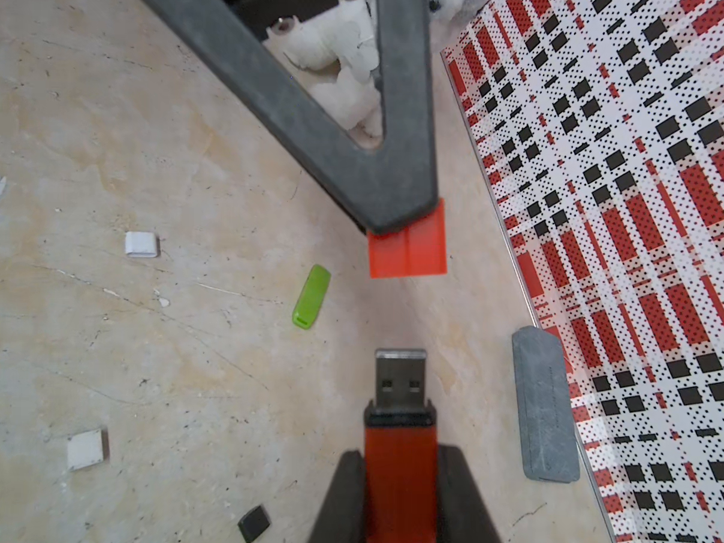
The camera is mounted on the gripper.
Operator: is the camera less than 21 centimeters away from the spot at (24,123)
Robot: no
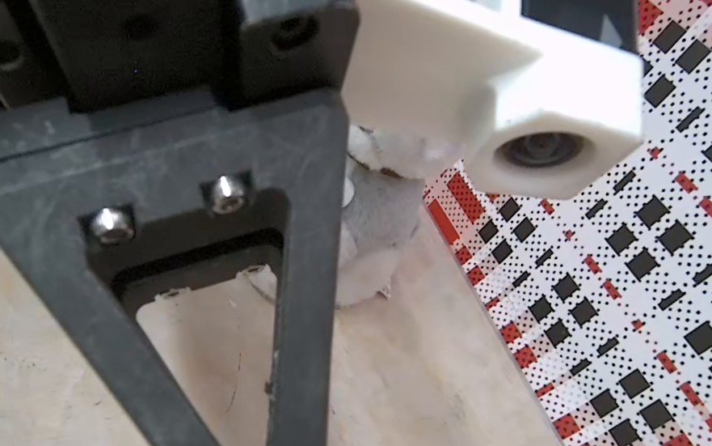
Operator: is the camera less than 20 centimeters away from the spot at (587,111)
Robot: yes
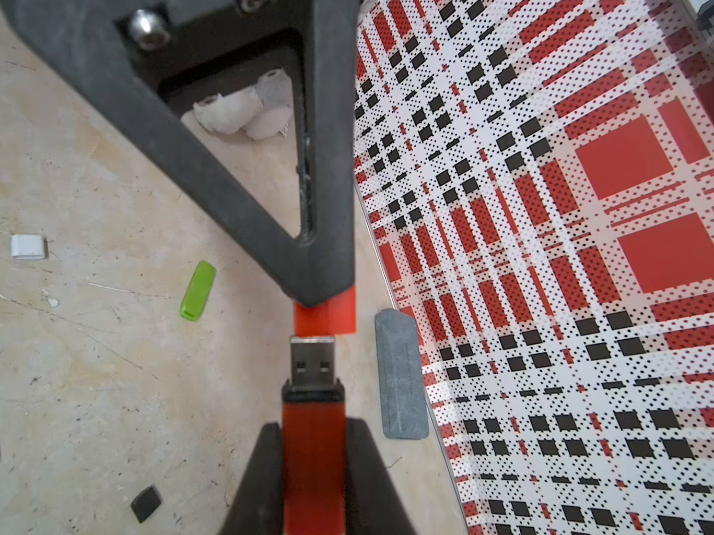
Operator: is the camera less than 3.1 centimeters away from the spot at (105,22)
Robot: no
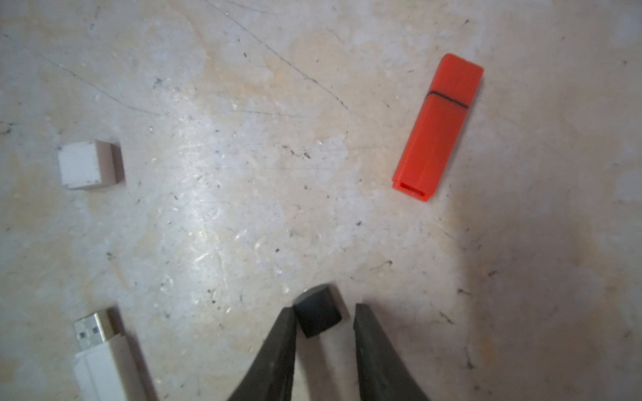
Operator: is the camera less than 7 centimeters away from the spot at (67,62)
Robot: no
